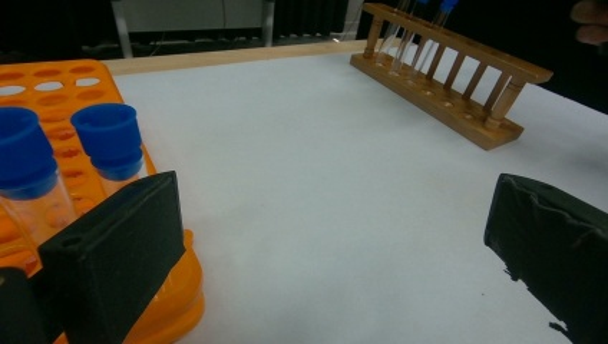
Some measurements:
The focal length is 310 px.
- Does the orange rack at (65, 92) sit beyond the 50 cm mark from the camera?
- no
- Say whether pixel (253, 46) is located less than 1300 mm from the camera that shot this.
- no
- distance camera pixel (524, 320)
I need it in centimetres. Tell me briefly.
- In camera coordinates, pixel (524, 320) has a depth of 18.6 cm.
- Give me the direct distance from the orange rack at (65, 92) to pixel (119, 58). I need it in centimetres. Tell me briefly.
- A string stretched from the orange rack at (65, 92) to pixel (119, 58) would measure 181.8 cm.
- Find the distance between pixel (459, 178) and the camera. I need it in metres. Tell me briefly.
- The range from the camera to pixel (459, 178) is 0.287 m.
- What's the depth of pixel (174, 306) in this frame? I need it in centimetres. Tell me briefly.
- The estimated depth of pixel (174, 306) from the camera is 12.2 cm.
